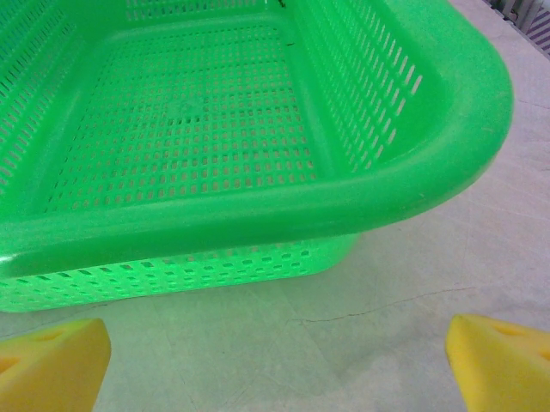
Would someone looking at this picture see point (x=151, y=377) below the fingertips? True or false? True
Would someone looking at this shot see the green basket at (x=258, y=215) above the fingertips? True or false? True
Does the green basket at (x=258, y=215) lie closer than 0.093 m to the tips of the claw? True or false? True
